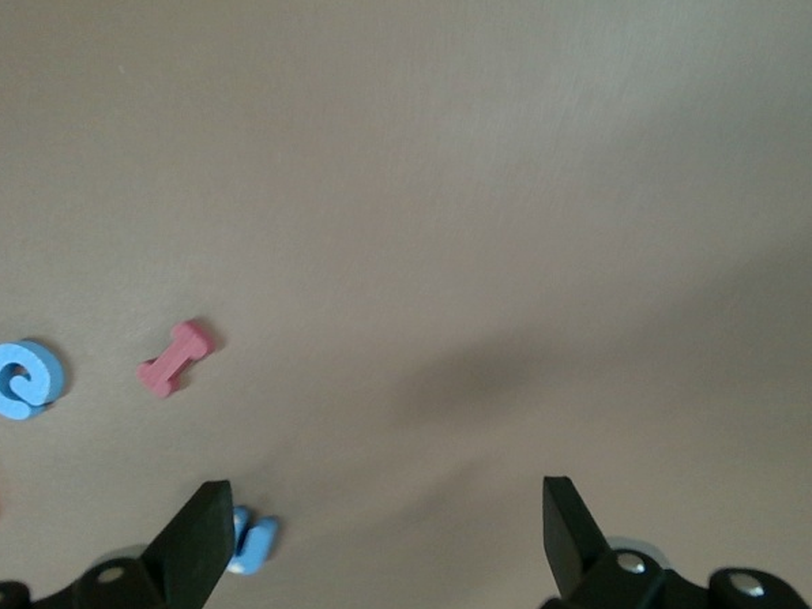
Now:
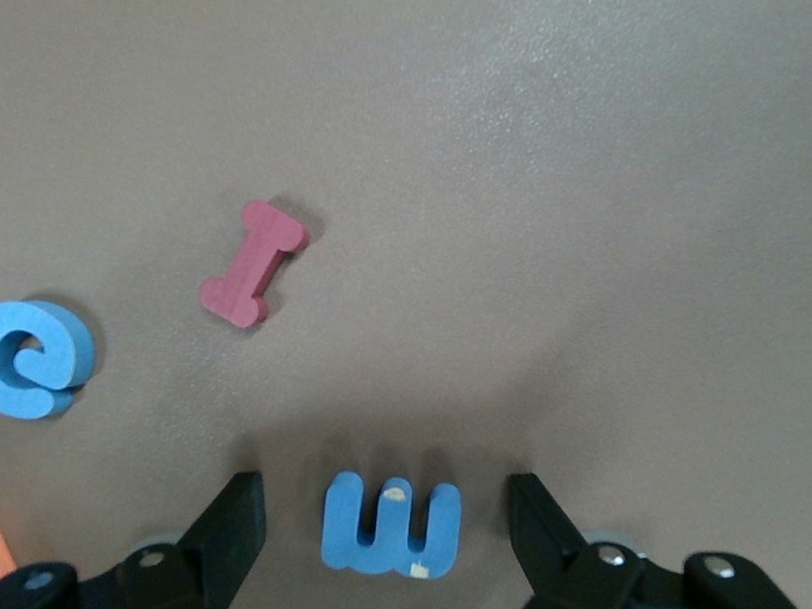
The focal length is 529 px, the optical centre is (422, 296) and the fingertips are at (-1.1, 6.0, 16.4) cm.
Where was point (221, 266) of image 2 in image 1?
[154, 351]
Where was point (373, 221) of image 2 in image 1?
[261, 344]
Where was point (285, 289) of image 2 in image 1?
[194, 374]
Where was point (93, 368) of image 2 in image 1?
[60, 394]
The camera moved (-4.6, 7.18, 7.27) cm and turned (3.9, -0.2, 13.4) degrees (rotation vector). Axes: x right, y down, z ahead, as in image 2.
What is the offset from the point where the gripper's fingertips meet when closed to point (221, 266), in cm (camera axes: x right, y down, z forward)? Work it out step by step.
Same point in image 1: (154, 351)
Lens distortion: small
Corrected for the turn = (154, 351) rotated by (-3.9, 0.2, -13.4) degrees = (177, 449)
Shift in y = 449 - 266 = 183 px
Pixels from centre = 449 - 296 = 153 px
Depth = (focal length * move down - pixels from centre * move ahead) / shift = (529 * 7.18 - 153 * 7.27) / 183 = (3798.22 - 1112.31) / 183 = 2685.91 / 183 = 14.7 cm
Right of the camera = (x - centre x) * depth / focal length = (221 - 422) * 14.7 / 529 = -5.6 cm
Down from the camera = (y - centre y) * depth / focal length = (266 - 296) * 14.7 / 529 = -0.8 cm
Offset = (right, down, depth) - fingertips = (-5.6, -0.8, 14.7) - (-1.1, 6.0, 16.4) = (-4.5, -6.8, -1.7) cm
Between the fingers? no
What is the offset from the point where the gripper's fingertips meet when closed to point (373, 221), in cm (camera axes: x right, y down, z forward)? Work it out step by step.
Same point in image 1: (261, 344)
Lens distortion: small
Corrected for the turn = (261, 344) rotated by (-3.9, 0.2, -13.4) degrees = (281, 417)
Shift in y = 417 - 221 = 196 px
Pixels from centre = 417 - 296 = 121 px
Depth = (focal length * move down - pixels from centre * move ahead) / shift = (529 * 7.18 - 121 * 7.27) / 196 = (3798.22 - 879.67) / 196 = 2918.55 / 196 = 14.9 cm
Right of the camera = (x - centre x) * depth / focal length = (373 - 422) * 14.9 / 529 = -1.4 cm
Down from the camera = (y - centre y) * depth / focal length = (221 - 296) * 14.9 / 529 = -2.1 cm
Offset = (right, down, depth) - fingertips = (-1.4, -2.1, 14.9) - (-1.1, 6.0, 16.4) = (-0.3, -8.1, -1.5) cm
Between the fingers? no
